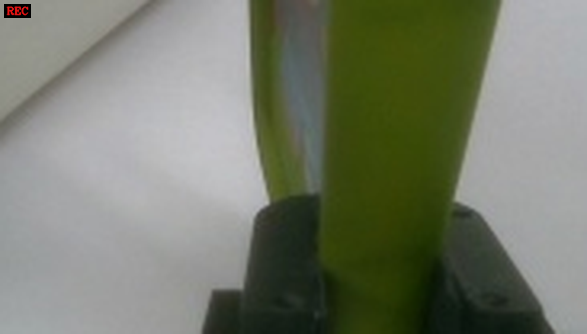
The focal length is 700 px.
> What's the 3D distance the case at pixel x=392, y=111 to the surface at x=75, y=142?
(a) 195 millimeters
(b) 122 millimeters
a
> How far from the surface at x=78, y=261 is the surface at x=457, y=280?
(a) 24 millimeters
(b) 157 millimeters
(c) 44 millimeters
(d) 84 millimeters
b
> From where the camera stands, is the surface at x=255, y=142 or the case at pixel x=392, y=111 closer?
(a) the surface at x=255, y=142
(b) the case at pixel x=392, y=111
b
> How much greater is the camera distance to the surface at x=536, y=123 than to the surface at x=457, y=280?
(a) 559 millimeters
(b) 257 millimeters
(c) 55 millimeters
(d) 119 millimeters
d
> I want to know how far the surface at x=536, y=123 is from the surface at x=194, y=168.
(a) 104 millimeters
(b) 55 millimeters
a
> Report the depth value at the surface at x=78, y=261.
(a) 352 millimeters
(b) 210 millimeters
b
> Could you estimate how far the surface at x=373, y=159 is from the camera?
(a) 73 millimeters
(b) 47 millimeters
a
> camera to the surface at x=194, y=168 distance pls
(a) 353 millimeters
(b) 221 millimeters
b
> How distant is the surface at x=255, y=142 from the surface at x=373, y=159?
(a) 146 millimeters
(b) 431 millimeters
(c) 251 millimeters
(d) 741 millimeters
a
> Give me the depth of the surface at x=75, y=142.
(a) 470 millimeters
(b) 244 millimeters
b
